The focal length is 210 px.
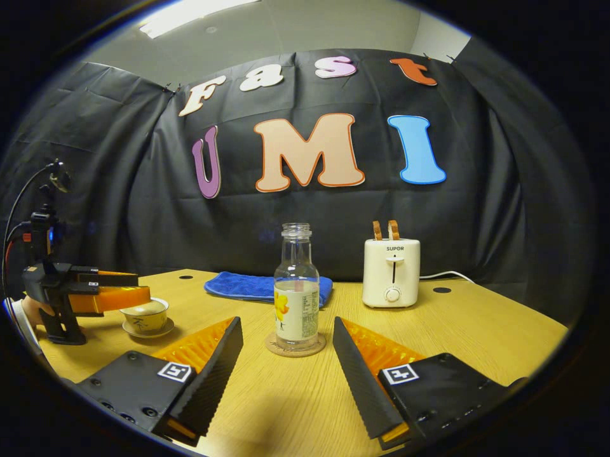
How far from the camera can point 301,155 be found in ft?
2.242

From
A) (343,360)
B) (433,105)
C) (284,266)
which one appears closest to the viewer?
(343,360)

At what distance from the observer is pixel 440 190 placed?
566 mm

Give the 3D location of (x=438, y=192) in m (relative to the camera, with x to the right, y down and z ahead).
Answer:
(0.451, -0.140, 0.568)

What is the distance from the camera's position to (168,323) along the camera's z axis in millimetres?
251

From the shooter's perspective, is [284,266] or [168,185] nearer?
[284,266]

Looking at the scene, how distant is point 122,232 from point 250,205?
729 millimetres

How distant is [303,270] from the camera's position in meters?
0.248

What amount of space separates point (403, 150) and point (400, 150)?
12 millimetres

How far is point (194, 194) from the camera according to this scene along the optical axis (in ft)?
2.686

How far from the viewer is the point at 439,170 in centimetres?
56.1

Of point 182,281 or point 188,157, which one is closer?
point 182,281

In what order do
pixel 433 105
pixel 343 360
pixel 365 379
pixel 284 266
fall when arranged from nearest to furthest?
pixel 365 379, pixel 343 360, pixel 284 266, pixel 433 105

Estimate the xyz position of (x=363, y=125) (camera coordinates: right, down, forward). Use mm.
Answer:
(215, -421, 626)

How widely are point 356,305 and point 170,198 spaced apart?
39.14 inches

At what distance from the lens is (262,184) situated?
2.385ft

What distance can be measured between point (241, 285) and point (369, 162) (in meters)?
0.596

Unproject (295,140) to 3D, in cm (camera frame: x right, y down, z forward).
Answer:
(-3.1, -37.1, 68.7)

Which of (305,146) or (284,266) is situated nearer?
(284,266)

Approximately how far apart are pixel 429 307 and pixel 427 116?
0.742 metres

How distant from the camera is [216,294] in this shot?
49.5 cm

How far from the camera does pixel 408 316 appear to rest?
341mm

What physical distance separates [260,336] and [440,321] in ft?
1.107
